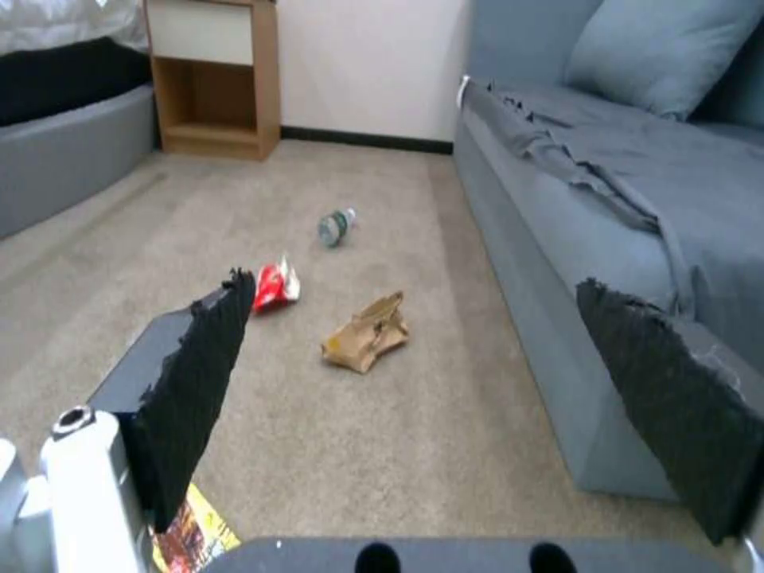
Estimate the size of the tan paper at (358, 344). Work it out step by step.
Real span ≈ 15.6 cm
Edges: (333, 363), (400, 313)
Apparent span = sqrt((400 - 333)^2 + (363 - 313)^2) = 84 px
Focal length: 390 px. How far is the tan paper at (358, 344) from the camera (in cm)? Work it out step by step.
Distance from the camera = focal length * real span / apparent span = 390 * 15.6 / 84 = 72.4 cm
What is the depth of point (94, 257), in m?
0.93
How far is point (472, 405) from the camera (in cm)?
68.6
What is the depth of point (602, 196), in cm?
50.7
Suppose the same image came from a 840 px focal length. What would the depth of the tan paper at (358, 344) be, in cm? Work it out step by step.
Distance from the camera = focal length * real span / apparent span = 840 * 15.6 / 84 = 156.0 cm
